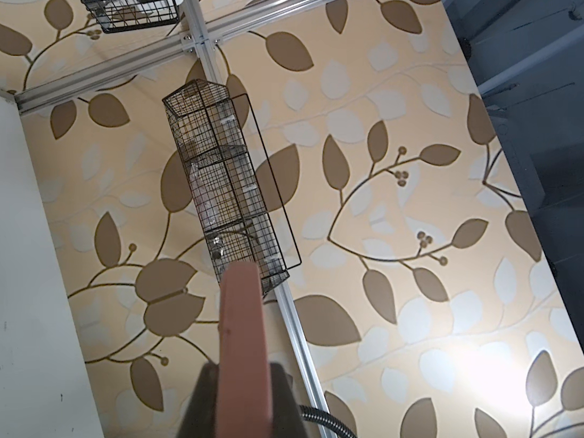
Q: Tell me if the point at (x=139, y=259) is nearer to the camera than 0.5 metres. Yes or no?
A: No
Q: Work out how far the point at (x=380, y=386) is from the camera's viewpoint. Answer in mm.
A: About 783 millimetres from the camera.
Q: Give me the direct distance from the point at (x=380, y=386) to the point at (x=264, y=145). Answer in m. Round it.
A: About 0.52 metres.
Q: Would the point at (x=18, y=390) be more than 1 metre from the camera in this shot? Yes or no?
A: No
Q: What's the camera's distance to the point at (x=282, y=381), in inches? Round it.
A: The point at (x=282, y=381) sits about 3 inches away.
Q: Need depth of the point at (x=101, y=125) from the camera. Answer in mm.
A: Somewhere near 736 millimetres.
